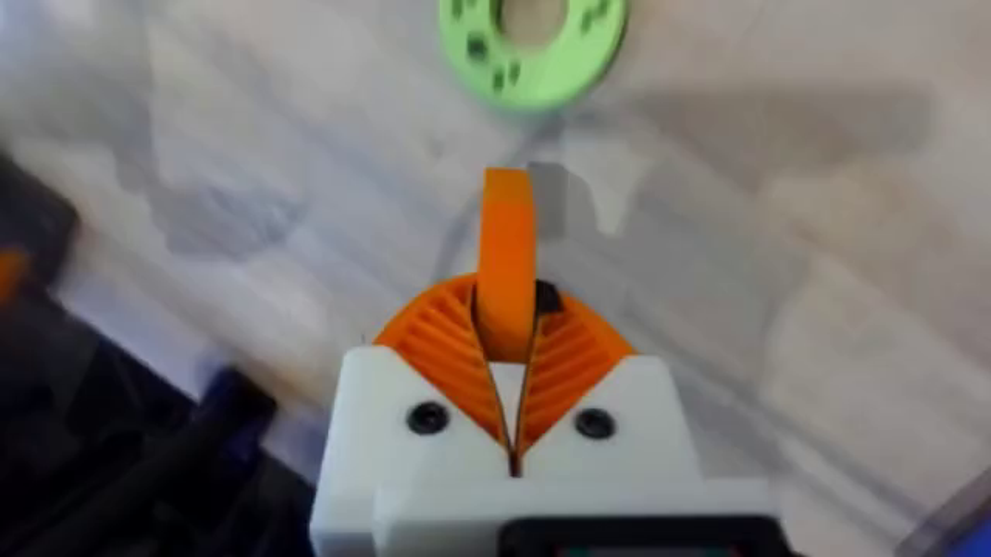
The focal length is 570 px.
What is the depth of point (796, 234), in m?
0.292
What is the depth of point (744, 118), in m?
0.280
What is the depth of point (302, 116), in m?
0.322
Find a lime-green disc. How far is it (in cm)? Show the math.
Location: (528, 79)
Opposite edges: (448, 54), (613, 54)
Apparent size = 613 - 448 = 165 px
True size ≈ 7.9 cm
Distance from the camera = focal length · true size / apparent size = 570 · 7.9 / 165 = 27.3 cm
